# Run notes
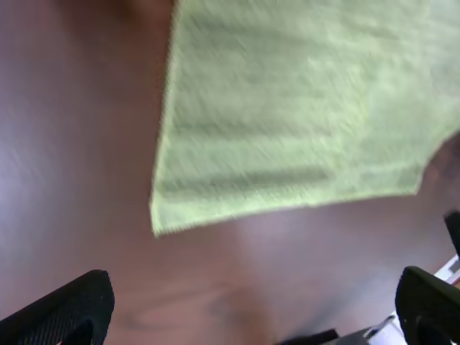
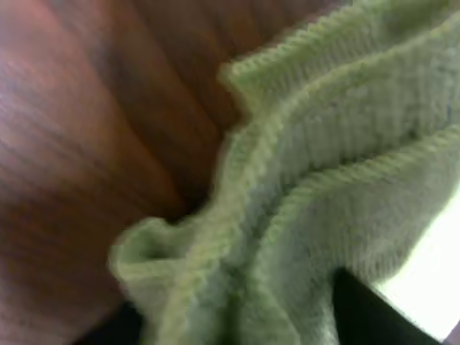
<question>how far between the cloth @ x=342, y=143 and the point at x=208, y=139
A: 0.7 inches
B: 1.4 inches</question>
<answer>B: 1.4 inches</answer>
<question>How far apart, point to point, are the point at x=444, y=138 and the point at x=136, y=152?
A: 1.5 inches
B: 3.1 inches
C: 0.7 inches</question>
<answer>B: 3.1 inches</answer>
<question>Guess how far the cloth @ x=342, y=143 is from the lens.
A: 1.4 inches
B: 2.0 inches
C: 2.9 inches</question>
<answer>C: 2.9 inches</answer>
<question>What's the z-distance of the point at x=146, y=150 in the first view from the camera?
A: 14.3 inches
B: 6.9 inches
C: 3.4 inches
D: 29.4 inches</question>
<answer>B: 6.9 inches</answer>
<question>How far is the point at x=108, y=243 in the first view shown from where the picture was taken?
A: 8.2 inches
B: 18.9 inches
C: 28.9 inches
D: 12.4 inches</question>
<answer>A: 8.2 inches</answer>
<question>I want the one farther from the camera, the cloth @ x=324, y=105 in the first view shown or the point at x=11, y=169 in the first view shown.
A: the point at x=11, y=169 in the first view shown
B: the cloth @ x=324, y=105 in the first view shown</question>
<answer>B: the cloth @ x=324, y=105 in the first view shown</answer>
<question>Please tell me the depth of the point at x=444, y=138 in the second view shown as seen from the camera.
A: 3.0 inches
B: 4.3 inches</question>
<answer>A: 3.0 inches</answer>
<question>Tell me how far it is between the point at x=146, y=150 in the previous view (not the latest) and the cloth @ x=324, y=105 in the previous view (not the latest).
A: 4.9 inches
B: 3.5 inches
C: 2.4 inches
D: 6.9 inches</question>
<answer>A: 4.9 inches</answer>
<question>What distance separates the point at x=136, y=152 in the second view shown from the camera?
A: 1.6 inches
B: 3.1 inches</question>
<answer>B: 3.1 inches</answer>
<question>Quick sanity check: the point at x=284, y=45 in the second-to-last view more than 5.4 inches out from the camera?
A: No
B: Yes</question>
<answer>B: Yes</answer>
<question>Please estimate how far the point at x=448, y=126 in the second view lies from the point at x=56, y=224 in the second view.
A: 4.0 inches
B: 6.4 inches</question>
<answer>A: 4.0 inches</answer>
